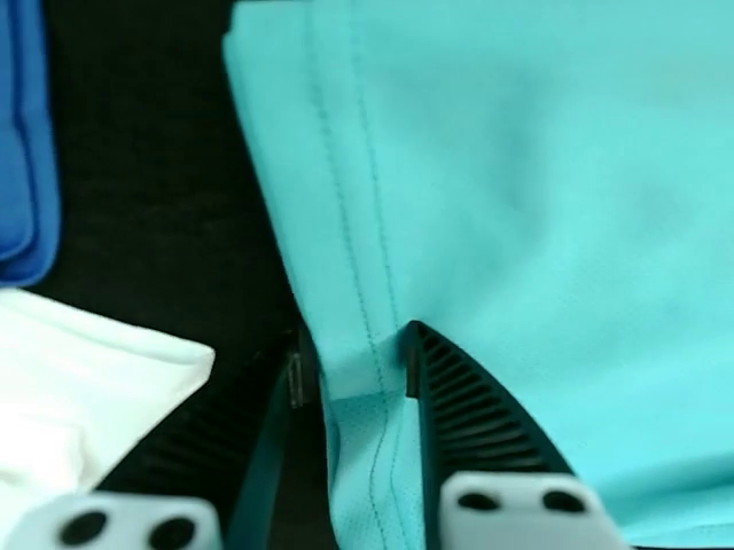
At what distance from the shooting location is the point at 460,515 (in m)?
0.074

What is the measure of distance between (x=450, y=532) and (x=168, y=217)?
3.67 inches

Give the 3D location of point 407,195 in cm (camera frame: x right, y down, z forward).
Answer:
(1.3, -1.7, 12.5)

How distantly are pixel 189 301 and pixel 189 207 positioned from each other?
26 millimetres

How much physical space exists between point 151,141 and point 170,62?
0.059ft

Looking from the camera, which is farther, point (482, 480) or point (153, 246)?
point (153, 246)

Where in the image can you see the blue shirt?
[18, 138]

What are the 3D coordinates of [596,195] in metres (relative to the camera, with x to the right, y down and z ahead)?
(0.059, -0.018, 0.127)

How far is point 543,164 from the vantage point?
4.83 inches

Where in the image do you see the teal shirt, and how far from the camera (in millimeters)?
[516, 173], 125 millimeters

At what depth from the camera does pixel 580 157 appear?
12.3 centimetres

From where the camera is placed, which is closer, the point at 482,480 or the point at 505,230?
the point at 482,480

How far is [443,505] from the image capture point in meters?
0.076

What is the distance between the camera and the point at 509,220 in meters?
0.129

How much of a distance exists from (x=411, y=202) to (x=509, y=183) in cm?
2.4

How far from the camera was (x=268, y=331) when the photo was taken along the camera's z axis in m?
0.143

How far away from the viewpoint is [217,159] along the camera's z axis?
4.74 inches

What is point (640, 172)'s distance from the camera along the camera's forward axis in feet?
0.416
